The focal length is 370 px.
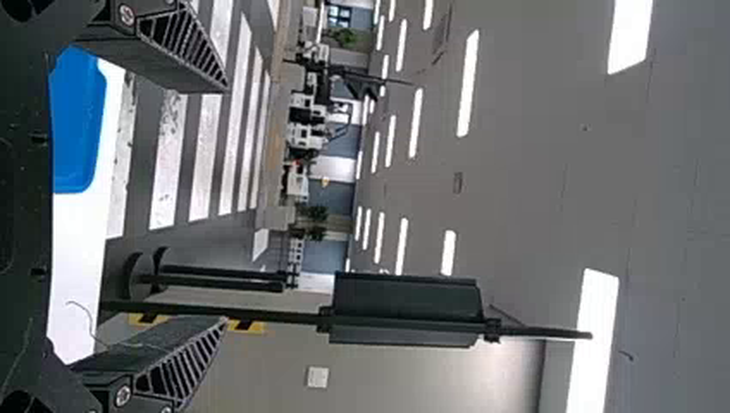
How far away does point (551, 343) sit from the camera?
2458 mm

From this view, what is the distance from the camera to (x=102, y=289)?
1.86 metres

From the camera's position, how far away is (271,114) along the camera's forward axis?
636.1 centimetres

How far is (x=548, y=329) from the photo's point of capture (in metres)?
1.69

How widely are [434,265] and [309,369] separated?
287.8 centimetres

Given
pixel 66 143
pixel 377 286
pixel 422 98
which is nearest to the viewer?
pixel 66 143

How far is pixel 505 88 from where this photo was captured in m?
3.46

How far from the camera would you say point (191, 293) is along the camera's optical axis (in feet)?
7.76

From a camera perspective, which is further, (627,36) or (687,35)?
(627,36)

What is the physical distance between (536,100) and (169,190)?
9.256 ft

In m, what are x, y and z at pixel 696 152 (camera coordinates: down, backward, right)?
(-0.232, -1.643, 1.471)

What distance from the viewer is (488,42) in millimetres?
3931

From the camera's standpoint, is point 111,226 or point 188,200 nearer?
point 111,226

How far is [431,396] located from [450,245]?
2.21 meters

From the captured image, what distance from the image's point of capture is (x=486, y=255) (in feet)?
11.49

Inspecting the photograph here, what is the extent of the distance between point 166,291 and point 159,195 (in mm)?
622

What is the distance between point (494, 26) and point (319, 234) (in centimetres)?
755.7

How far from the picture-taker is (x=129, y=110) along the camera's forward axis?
1932 millimetres

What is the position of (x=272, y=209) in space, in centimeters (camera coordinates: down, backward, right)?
(8.2, -649.0, -161.7)

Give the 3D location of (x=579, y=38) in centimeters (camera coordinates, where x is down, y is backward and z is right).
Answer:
(-112.7, -250.6, 144.8)

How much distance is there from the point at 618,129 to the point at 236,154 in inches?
146.59

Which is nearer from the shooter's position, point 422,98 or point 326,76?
point 422,98

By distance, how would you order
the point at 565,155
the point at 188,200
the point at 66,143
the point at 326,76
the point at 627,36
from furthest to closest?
1. the point at 326,76
2. the point at 188,200
3. the point at 565,155
4. the point at 627,36
5. the point at 66,143
